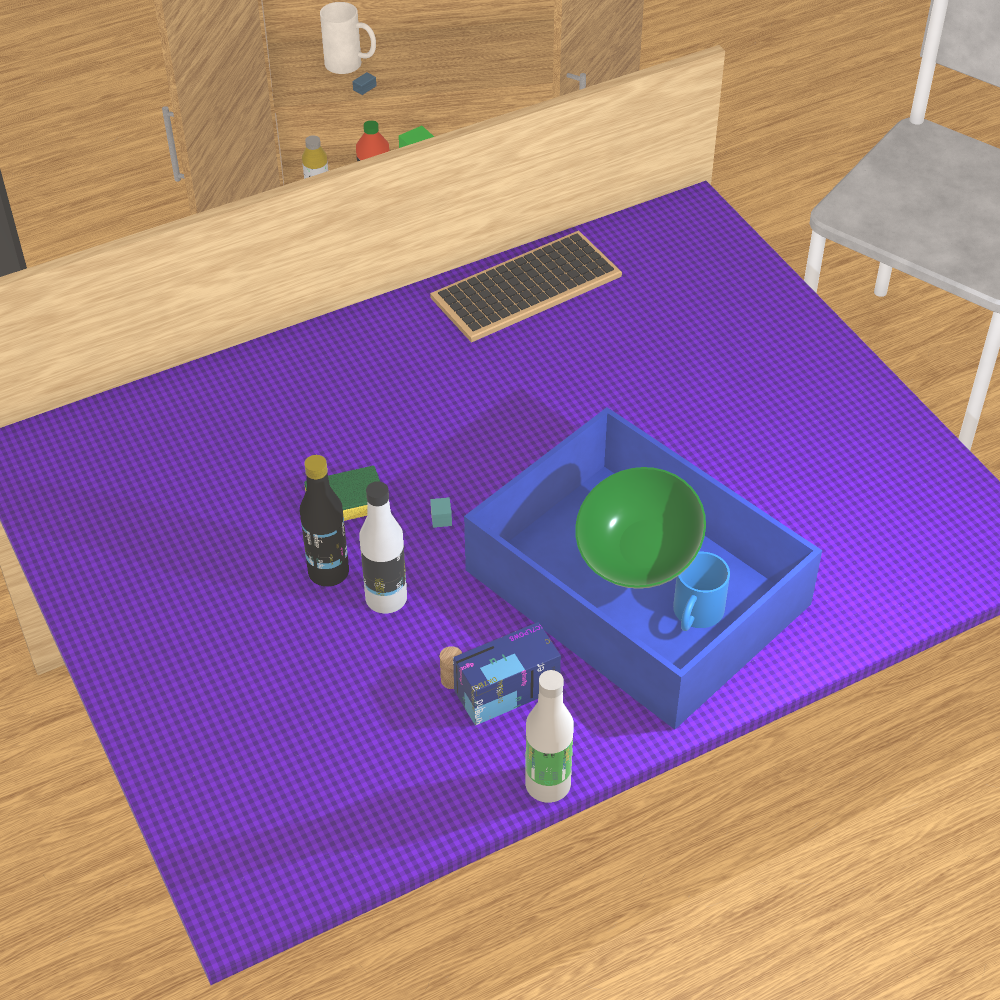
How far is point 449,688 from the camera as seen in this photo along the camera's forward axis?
2.42 meters

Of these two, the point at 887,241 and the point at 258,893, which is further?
the point at 887,241

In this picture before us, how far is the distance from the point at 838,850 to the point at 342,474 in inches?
41.90

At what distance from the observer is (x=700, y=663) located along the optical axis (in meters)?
2.31

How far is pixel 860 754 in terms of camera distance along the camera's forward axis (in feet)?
10.09

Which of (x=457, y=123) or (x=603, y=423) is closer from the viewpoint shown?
(x=603, y=423)

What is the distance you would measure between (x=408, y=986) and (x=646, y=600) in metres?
0.77

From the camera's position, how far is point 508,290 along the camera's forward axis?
2.94m

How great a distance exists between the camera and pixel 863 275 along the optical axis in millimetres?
3914

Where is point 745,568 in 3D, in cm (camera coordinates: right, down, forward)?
(35.7, 10.0, 255.6)

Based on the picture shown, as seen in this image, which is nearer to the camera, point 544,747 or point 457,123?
point 544,747

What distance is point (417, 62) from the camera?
11.329ft

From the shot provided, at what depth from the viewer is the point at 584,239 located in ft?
9.94

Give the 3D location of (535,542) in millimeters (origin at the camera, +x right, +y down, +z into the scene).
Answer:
(52, 63, 2591)

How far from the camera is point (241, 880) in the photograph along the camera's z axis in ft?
7.30

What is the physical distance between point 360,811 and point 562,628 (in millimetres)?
384

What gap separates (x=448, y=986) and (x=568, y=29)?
1605mm
